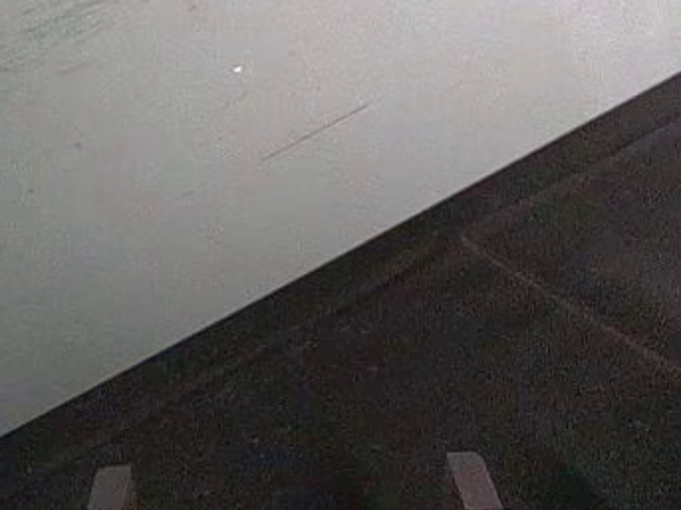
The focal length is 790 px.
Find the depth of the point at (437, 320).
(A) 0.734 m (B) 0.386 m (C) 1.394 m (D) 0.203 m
(B)
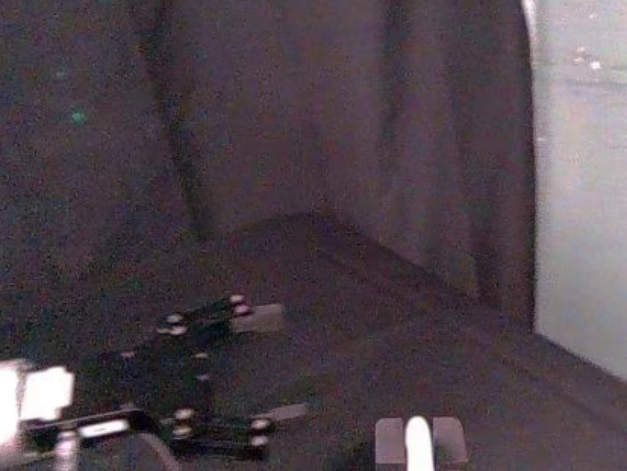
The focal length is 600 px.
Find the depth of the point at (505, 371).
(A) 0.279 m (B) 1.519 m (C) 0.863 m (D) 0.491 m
(D)
